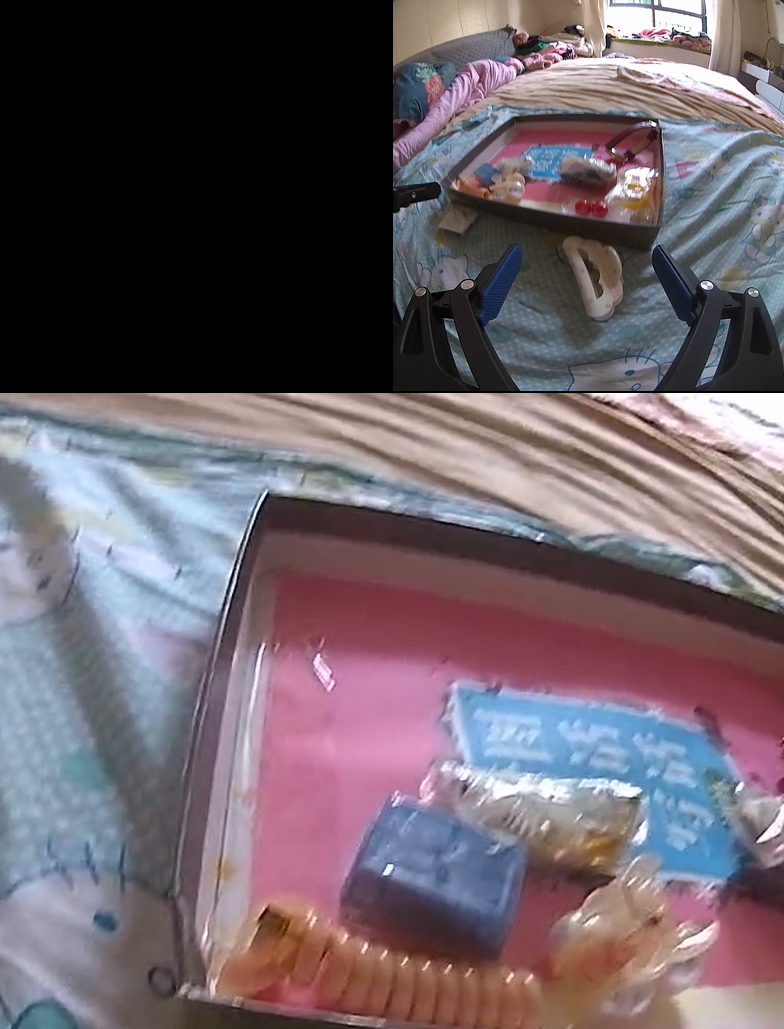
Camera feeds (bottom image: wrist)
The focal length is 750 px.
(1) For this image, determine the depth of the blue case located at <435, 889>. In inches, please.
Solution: Depth: 7 in.
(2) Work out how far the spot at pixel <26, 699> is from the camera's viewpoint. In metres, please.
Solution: 0.23 m.
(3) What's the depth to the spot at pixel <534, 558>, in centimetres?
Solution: It's roughly 32 cm from the lens.
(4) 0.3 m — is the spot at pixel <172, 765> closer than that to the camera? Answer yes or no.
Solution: yes
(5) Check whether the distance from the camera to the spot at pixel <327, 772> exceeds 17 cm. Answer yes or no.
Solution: yes
